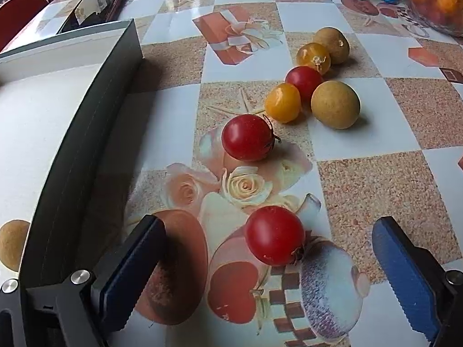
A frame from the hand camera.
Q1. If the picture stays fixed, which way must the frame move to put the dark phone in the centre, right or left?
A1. left

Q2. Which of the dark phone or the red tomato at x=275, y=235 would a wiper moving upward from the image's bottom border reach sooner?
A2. the red tomato

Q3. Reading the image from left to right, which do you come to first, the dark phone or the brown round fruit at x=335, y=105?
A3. the dark phone

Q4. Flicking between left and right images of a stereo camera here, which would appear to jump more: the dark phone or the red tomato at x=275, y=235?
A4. the red tomato

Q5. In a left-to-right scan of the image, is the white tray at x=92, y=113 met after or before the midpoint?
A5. before

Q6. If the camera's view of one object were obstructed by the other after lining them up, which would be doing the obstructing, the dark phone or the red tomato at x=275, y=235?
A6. the red tomato

